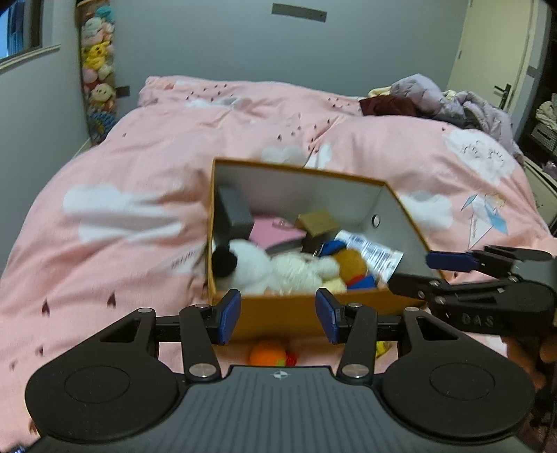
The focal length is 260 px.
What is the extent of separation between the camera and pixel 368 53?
1707 millimetres

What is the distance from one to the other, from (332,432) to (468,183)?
561 mm

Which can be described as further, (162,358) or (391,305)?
(391,305)

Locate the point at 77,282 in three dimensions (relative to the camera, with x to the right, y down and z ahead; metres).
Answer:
(-0.202, 0.050, 0.199)

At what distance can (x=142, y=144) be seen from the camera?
1.207ft

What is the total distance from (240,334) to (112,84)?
6.627 feet

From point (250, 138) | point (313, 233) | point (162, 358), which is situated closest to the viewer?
point (162, 358)

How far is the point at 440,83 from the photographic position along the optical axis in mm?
1948

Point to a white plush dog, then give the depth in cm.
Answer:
(251,265), 27.8 cm

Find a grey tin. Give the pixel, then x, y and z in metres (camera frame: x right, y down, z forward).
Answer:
(233, 209), at (-0.061, -0.031, 0.340)

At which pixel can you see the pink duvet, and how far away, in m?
(139,146), 0.363 m

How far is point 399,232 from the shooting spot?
15.58 inches

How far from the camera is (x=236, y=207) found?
0.346 m

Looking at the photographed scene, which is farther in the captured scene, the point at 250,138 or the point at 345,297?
the point at 250,138

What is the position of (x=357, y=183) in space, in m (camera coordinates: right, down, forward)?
(0.130, -0.082, 0.417)

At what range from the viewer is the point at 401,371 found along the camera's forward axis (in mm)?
56

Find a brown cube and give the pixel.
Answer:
(319, 223)

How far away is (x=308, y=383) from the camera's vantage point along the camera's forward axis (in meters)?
0.057

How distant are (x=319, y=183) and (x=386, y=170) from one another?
175 mm

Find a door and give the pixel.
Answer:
(494, 52)

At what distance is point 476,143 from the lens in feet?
1.663

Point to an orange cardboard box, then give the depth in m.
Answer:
(296, 188), 0.405 m

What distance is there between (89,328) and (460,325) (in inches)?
11.32
